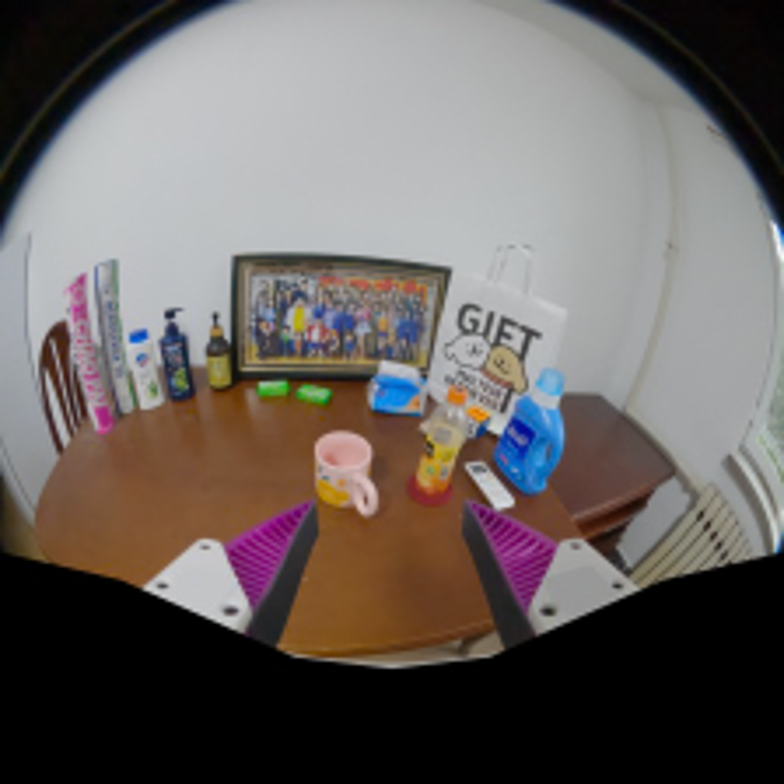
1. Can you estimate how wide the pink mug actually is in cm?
8.5
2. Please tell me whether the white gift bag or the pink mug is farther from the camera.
white gift bag
